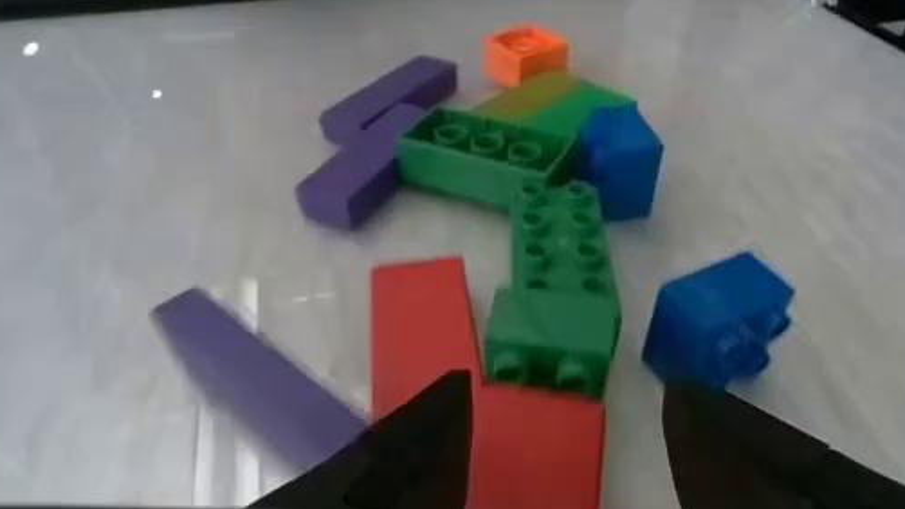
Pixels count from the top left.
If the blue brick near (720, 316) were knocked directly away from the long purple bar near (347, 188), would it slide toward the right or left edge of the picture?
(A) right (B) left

A

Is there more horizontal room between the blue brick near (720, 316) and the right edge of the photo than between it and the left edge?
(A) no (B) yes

A

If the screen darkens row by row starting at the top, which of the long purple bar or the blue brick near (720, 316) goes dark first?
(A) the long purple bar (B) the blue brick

A

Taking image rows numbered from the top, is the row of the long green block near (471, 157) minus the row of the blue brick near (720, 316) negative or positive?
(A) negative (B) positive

A

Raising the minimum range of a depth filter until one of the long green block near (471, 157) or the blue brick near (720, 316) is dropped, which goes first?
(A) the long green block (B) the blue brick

B

